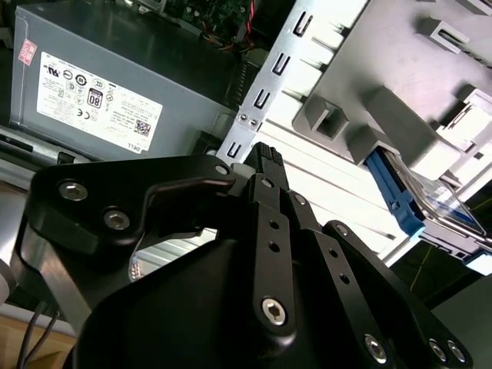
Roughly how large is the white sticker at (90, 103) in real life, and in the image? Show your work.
True span ≈ 7.7 cm
Opposite edges: (39, 81), (154, 131)
Span in pixels = √((154 - 39)² + (131 - 81)²) = 125 px
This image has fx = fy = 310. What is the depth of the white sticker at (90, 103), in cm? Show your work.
Distance = focal length × true span / span in pixels = 310 × 7.7 / 125 = 19.1 cm
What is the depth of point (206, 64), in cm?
24.6
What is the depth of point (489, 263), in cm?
26.1
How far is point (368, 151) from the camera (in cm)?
33.4
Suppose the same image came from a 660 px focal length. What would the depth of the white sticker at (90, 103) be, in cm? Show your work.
Distance = focal length × true span / span in pixels = 660 × 7.7 / 125 = 40.7 cm
